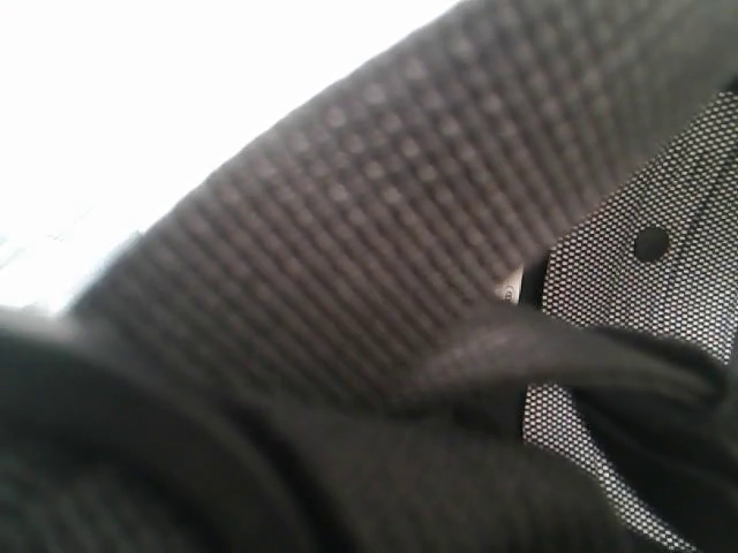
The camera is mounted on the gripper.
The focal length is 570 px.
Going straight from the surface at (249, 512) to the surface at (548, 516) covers 3.3 cm.
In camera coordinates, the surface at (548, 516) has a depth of 6.4 cm.
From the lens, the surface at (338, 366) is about 7.1 cm away.
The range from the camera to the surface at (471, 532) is 6.1 cm.
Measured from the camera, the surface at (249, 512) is 6.0 cm away.
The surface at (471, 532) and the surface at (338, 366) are 2.4 cm apart.
